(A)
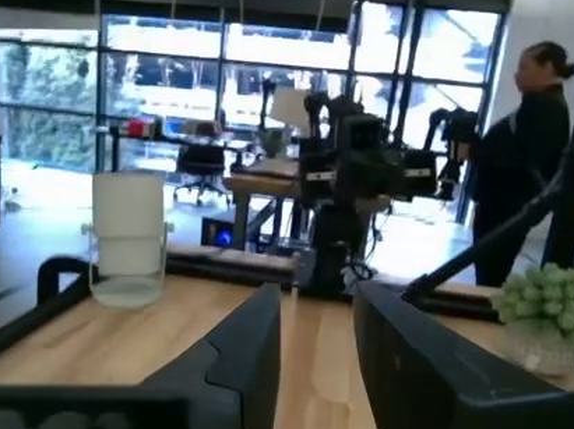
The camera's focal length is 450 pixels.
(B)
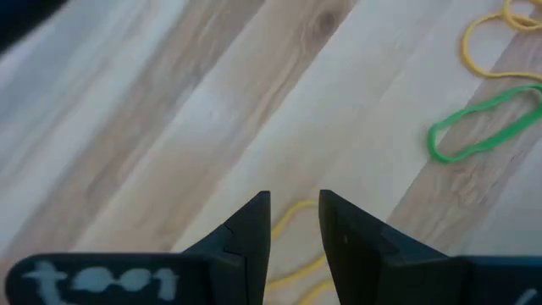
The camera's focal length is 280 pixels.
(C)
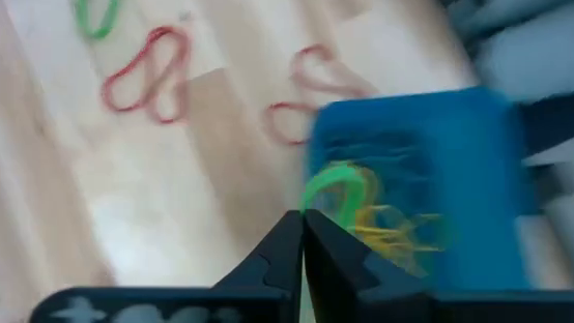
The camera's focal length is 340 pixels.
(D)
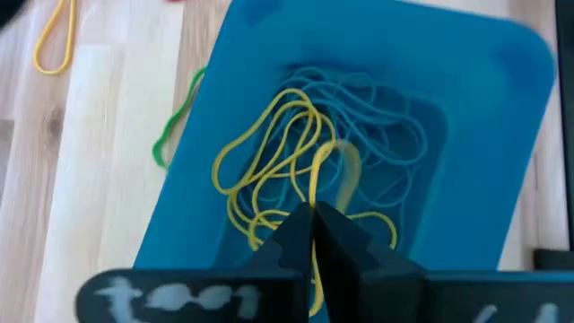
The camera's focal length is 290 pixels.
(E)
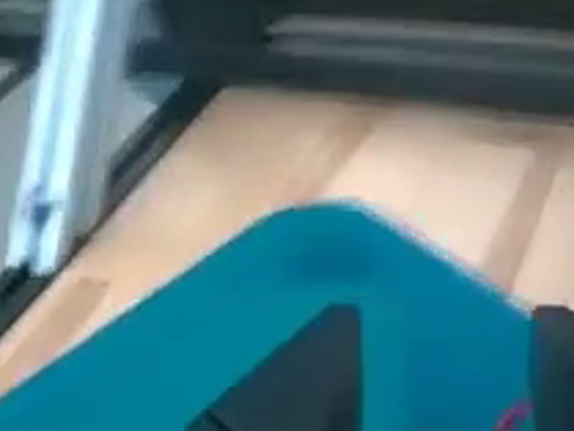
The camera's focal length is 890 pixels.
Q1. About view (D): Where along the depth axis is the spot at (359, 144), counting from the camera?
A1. 0.5 feet.

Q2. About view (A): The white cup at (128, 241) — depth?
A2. 2.1 feet.

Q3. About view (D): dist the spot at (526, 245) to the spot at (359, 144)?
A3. 0.3 feet.

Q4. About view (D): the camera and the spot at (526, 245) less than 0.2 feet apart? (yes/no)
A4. No.

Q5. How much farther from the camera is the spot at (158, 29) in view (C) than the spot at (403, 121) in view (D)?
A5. 0.3 feet.

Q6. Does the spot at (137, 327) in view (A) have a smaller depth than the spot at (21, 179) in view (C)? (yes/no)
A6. No.

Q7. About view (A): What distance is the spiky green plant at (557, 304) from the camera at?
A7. 1.9 feet.

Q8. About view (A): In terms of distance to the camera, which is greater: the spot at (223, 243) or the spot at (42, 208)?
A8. The spot at (42, 208).

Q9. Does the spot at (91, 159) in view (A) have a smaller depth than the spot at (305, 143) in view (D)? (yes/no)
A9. No.

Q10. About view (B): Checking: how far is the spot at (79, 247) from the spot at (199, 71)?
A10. 0.4 feet.

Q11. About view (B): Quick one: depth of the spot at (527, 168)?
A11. 0.5 feet.

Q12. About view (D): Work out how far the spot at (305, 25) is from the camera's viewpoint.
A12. 0.5 feet.

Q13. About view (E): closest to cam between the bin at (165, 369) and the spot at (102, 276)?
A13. The bin at (165, 369).

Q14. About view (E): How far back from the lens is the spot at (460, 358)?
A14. 0.6 feet.

